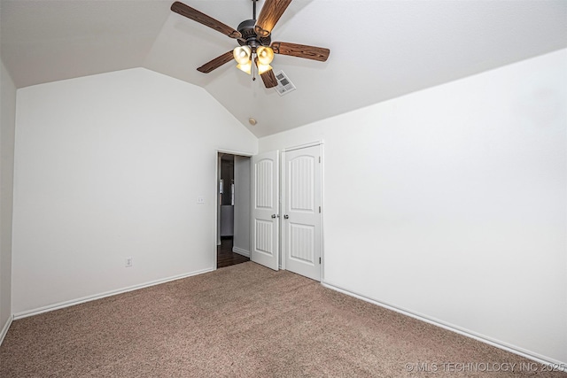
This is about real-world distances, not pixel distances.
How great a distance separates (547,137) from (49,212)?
15.5ft

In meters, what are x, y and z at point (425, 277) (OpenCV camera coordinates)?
(1.46, 0.91, 2.48)

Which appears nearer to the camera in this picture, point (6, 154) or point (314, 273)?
point (6, 154)

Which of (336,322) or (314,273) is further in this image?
(314,273)

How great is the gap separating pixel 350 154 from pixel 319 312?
76.2 inches

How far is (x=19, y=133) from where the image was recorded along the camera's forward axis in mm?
2529

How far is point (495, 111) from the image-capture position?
2072 millimetres

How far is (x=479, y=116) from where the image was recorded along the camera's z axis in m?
2.15

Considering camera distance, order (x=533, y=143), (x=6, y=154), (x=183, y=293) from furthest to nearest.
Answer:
(x=183, y=293), (x=6, y=154), (x=533, y=143)

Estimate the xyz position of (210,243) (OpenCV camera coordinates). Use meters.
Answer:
(-1.21, 0.89, 4.00)

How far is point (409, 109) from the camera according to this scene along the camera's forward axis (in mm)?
2602

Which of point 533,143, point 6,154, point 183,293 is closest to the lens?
point 533,143

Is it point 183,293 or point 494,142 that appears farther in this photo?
point 183,293

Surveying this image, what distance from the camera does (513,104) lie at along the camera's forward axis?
1986 mm

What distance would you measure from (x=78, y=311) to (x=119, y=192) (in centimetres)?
139

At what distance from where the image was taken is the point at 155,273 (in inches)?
136

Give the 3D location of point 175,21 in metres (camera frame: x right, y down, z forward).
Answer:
(-1.07, -1.67, 2.41)

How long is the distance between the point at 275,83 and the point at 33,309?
352cm

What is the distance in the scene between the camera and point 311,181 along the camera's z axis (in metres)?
3.65

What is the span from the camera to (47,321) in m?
2.44

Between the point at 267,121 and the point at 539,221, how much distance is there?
344cm

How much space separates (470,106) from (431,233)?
1.24 m

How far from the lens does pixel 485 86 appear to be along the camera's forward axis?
2123mm
